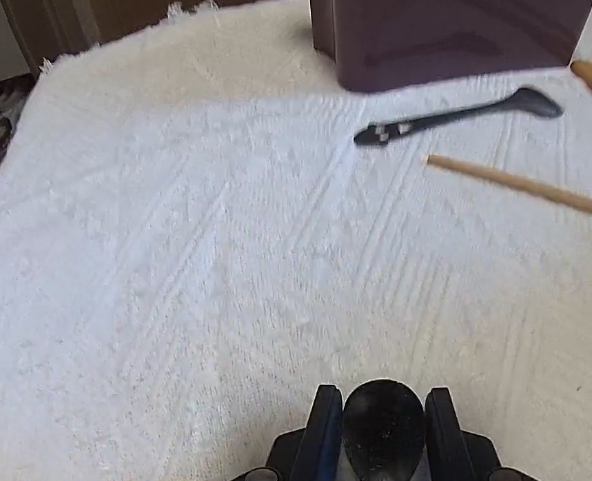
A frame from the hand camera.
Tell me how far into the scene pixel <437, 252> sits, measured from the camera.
roughly 0.168m

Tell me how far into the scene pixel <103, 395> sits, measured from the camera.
roughly 0.151m

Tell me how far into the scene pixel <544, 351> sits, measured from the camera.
roughly 0.137m

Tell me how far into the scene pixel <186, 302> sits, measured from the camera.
roughly 0.170m

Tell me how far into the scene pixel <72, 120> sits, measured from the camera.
roughly 0.264m

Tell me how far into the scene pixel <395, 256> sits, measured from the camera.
roughly 0.170m

